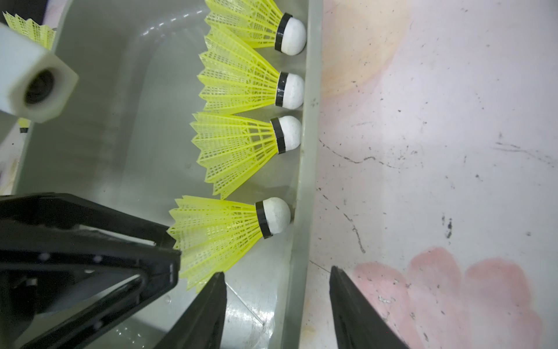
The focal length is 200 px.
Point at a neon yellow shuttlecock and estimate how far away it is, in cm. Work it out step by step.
Location: (218, 229)
Edges: (202, 198), (243, 255)
Size in pixels = sqrt((243 - 202)**2 + (255 - 198)**2) = 70 px
True size ~ 5.0 cm
Depth = focal length * true size / size in pixels = 200 * 5.0 / 70 = 14.3 cm
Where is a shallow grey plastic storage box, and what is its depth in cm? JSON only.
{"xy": [115, 153], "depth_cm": 22.4}
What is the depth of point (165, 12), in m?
0.22
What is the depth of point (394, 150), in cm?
14.9
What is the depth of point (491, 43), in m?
0.14
